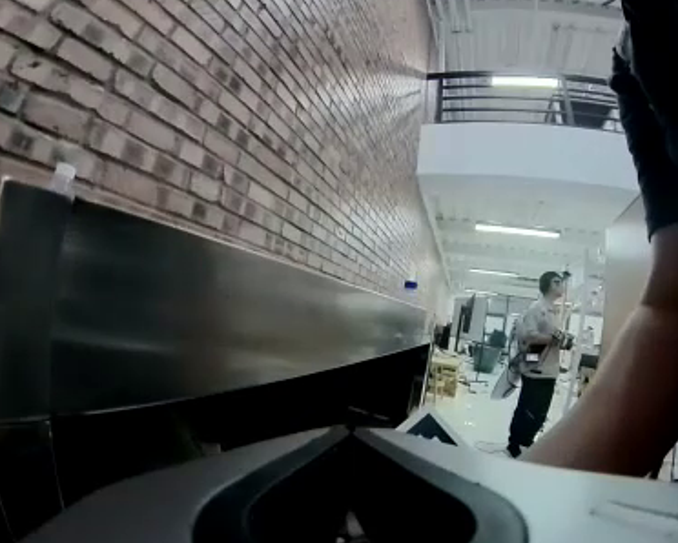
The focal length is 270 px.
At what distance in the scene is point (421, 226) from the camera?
130.60 inches

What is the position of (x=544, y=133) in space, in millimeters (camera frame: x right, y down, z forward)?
(1982, -1396, 2196)

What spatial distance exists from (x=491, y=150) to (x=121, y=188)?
2.927m

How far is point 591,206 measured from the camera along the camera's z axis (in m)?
2.304

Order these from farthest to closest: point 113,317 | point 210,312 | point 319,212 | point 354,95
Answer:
point 354,95, point 319,212, point 210,312, point 113,317

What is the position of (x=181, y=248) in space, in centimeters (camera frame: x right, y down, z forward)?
(-6.9, -1.1, 11.1)

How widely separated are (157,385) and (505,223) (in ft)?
13.738

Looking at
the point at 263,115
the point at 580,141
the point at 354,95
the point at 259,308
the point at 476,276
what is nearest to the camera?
the point at 259,308

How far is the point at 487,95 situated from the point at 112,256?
12.649 ft

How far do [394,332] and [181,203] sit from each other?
54.0 cm

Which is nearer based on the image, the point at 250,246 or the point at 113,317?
the point at 113,317

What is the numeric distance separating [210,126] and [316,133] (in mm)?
513

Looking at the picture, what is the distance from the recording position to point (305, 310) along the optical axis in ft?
0.634

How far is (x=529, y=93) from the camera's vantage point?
2.577 m

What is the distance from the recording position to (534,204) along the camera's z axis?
269.6 cm

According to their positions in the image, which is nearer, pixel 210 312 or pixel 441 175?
pixel 210 312

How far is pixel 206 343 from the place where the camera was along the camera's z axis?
0.409 ft

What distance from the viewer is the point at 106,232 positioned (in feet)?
0.274

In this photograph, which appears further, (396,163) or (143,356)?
(396,163)

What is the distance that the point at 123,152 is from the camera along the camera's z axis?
0.443 m

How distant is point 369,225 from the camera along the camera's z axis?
5.432 ft

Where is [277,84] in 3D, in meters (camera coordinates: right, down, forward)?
(-0.200, -0.614, 0.812)

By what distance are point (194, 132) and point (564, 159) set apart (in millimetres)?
2970
